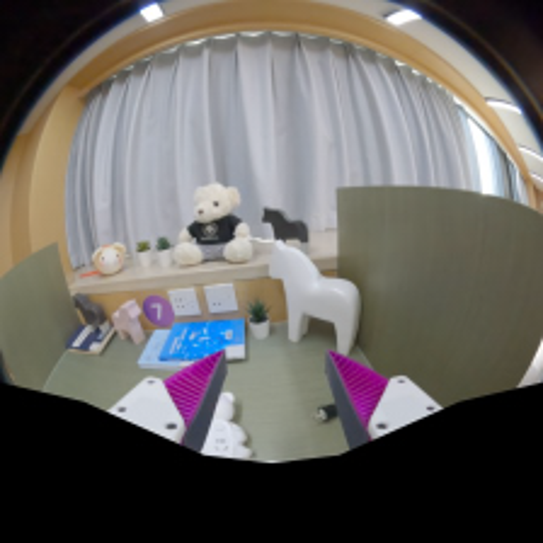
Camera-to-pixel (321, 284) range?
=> 46.2 cm.
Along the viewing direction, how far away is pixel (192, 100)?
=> 73.0 cm.
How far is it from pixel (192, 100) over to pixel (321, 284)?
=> 104.6 cm.
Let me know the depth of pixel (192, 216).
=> 89.5 cm.
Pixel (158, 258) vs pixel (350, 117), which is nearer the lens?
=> Pixel (158, 258).
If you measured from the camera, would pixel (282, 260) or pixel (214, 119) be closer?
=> Pixel (282, 260).
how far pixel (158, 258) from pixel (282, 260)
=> 42.9 cm.
